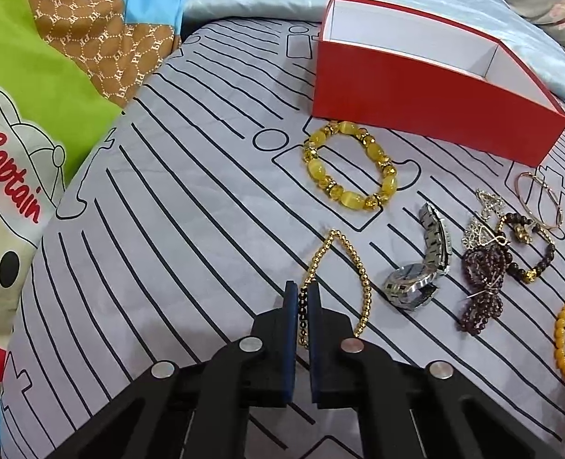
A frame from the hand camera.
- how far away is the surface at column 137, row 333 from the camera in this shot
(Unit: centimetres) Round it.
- 13 centimetres.
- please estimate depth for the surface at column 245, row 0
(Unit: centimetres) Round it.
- That's 30 centimetres.
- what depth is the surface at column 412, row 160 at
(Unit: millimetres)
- I'd say 190 millimetres.
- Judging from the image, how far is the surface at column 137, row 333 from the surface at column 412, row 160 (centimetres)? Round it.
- I get 21 centimetres.
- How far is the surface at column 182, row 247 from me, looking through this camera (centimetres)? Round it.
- Estimated at 15 centimetres.
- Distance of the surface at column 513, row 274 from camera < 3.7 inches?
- No.
